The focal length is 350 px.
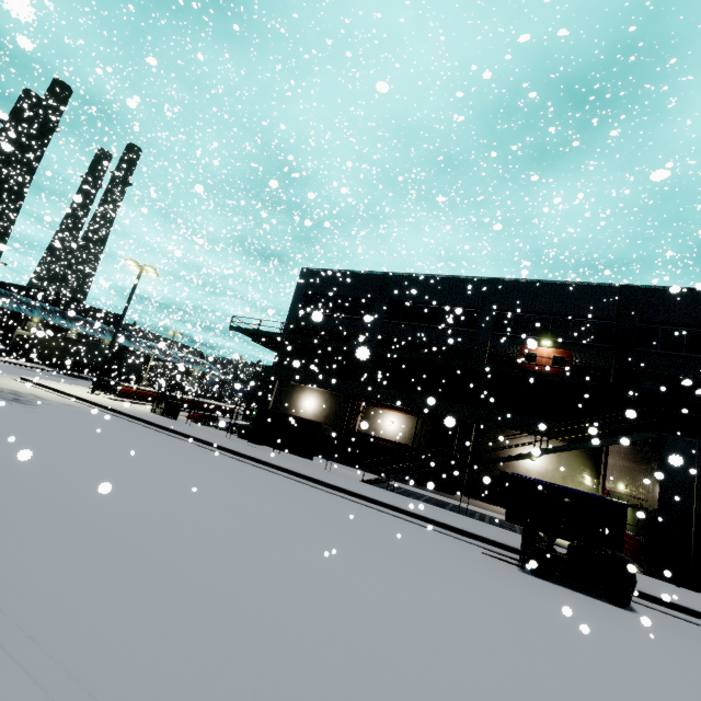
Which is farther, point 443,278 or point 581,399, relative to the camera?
point 443,278

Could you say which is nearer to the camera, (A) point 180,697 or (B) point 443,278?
(A) point 180,697

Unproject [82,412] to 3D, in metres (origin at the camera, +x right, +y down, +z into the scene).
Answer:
(-13.35, 3.08, 17.47)

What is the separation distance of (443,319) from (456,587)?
2068cm

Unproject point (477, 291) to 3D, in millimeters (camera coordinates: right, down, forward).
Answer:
(9226, -4274, 25562)

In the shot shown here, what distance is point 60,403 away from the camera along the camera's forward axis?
18.5m

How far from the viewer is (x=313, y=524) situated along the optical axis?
910 cm

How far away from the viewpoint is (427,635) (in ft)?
16.9

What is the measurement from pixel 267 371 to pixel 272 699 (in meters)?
26.2

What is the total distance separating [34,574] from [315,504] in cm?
772

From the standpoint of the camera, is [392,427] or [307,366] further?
[307,366]

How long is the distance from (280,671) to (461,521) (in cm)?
1084

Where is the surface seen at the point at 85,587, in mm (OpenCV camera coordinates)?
(-3222, 2889, 4270)

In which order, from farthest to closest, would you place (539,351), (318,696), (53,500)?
(539,351)
(53,500)
(318,696)

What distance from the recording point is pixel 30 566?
14.4 feet

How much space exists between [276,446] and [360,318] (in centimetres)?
1357

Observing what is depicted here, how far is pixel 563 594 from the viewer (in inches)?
340

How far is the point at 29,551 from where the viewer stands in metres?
4.73

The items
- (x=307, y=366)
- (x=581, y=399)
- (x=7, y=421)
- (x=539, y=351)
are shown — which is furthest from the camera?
(x=307, y=366)

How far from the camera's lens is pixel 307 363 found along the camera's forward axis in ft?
96.0

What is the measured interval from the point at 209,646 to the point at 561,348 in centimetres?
2418

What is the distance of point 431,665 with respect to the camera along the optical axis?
4.49 metres

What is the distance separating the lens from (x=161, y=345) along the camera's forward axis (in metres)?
8.05
